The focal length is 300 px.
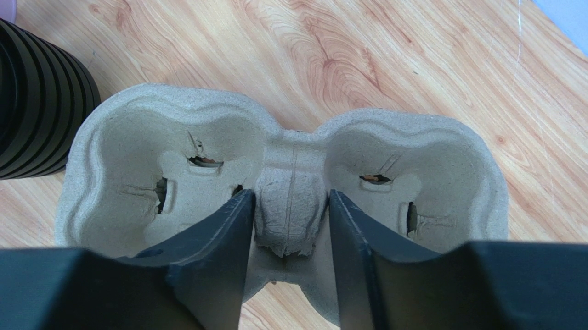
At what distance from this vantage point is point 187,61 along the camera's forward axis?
0.717ft

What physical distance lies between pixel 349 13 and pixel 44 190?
25.9cm

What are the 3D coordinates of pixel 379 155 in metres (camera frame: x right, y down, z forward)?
(0.048, -0.005, 0.159)

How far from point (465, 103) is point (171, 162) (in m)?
0.215

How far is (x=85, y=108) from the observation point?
181mm

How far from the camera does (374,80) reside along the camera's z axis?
0.223m

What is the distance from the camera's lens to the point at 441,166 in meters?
0.157

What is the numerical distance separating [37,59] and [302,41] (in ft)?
0.526

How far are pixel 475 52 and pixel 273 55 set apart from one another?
156 mm

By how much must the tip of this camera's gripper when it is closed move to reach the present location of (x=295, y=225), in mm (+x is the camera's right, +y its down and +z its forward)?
(3, 11, -16)

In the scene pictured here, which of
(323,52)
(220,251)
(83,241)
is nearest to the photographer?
(220,251)

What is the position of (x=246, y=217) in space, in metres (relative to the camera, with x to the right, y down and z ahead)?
(-0.019, 0.023, 0.127)

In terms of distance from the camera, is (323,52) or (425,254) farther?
(323,52)

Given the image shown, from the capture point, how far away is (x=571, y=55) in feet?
0.752

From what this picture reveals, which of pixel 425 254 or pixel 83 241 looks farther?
pixel 83 241

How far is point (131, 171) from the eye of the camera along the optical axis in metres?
0.158

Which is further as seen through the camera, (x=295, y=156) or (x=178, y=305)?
(x=295, y=156)

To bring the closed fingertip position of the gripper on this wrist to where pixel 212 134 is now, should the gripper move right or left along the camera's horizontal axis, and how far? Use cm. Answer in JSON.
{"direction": "left", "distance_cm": 4.0}

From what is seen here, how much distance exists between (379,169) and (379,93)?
7.8 cm

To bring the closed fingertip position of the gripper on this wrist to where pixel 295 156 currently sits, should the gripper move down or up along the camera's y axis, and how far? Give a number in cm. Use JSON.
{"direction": "up", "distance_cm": 2.1}

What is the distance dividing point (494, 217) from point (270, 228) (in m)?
0.108

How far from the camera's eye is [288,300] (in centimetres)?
21.2

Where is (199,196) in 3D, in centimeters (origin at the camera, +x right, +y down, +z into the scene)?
(-5.4, 1.9, 17.5)

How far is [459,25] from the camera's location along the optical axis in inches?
8.95

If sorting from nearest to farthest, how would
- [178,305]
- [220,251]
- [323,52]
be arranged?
[178,305] → [220,251] → [323,52]

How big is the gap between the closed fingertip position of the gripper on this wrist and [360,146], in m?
0.046

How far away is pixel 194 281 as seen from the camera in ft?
0.211
